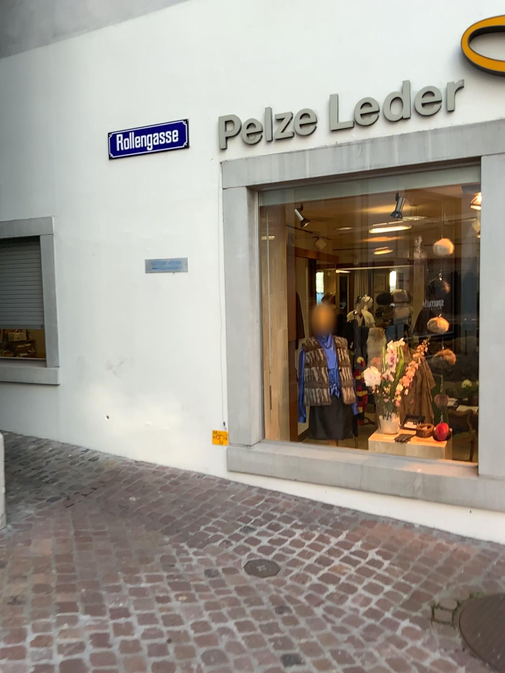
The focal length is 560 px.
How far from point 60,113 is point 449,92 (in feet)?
10.2

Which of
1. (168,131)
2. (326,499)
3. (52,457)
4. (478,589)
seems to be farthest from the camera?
(52,457)

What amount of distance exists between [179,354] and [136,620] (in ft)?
7.33

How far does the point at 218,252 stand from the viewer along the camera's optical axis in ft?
13.5

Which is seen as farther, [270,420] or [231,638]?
[270,420]

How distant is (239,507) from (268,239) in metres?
2.03

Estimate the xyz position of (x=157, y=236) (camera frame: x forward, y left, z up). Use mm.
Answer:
(4348, 744, 761)

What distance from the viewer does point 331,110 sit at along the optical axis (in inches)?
143

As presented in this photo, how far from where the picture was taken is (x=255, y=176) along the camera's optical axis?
13.0 feet

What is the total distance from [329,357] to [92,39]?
10.5 feet

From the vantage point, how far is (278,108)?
3.81 metres

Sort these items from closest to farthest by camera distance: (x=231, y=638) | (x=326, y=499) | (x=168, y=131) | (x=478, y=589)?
1. (x=231, y=638)
2. (x=478, y=589)
3. (x=326, y=499)
4. (x=168, y=131)

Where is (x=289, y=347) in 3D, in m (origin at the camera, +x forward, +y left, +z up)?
(4.75, -0.30, -0.11)

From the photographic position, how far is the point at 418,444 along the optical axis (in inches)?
159

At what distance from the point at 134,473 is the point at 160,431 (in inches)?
15.3

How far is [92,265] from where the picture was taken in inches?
183

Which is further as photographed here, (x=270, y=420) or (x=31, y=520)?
(x=270, y=420)

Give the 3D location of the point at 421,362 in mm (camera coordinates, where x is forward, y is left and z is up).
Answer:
(4375, -1308, -221)

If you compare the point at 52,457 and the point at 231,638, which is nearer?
the point at 231,638

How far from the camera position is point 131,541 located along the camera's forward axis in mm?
3168

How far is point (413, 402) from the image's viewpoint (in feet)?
14.5

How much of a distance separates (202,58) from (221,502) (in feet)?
10.4

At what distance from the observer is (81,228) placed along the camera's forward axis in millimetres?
4668
